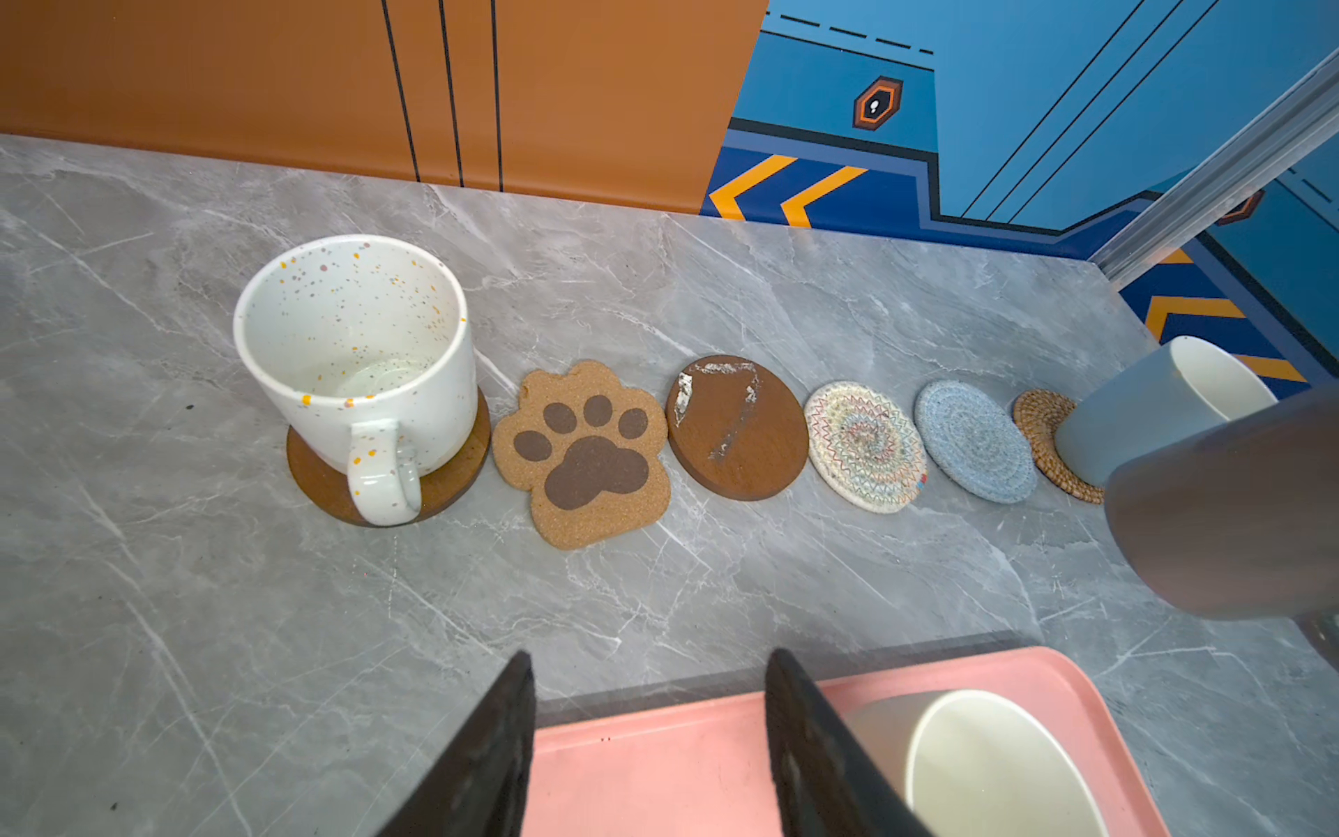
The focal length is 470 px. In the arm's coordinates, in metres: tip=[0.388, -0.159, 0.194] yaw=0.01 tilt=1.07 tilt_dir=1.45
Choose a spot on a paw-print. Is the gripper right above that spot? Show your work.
Paw-print: at (579, 446)
Where the gripper would land: (566, 721)
Offset right in the picture ~ -0.006 m, ignoring height (the point only appears right of the landing spot because of the viewpoint)
Offset up in the picture ~ 0.144 m
Picture right, in the arm's axes = (cos(yaw), sin(yaw)) = (cos(0.01), sin(0.01)) = (1.000, 0.010)
Picture up, in the arm's axes = (-sin(yaw), cos(yaw)) = (-0.010, 1.000)
Move = offset right * picture right + offset up * picture up = -0.006 * (1.000, 0.010) + 0.144 * (-0.010, 1.000) = (-0.007, 0.144) m
Goal = tip + move = (0.388, -0.159) + (-0.007, 0.144) = (0.381, -0.015) m
Length of the move = sqrt((-0.007)**2 + 0.144**2) = 0.144 m
Lined up (within 0.02 m)? 0.144 >= 0.02, so no
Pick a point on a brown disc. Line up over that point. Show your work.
Brown disc: at (732, 411)
Where the gripper would land: (566, 721)
Offset right in the picture ~ 0.103 m
Offset up in the picture ~ 0.181 m
Picture right, in the arm's axes = (cos(yaw), sin(yaw)) = (cos(0.01), sin(0.01)) = (1.000, 0.010)
Picture up, in the arm's axes = (-sin(yaw), cos(yaw)) = (-0.010, 1.000)
Move = offset right * picture right + offset up * picture up = 0.103 * (1.000, 0.010) + 0.181 * (-0.010, 1.000) = (0.101, 0.182) m
Goal = tip + move = (0.388, -0.159) + (0.101, 0.182) = (0.489, 0.023) m
Length of the move = sqrt(0.101**2 + 0.182**2) = 0.208 m
Lined up to begin with (within 0.02 m)? 0.208 >= 0.02, so no
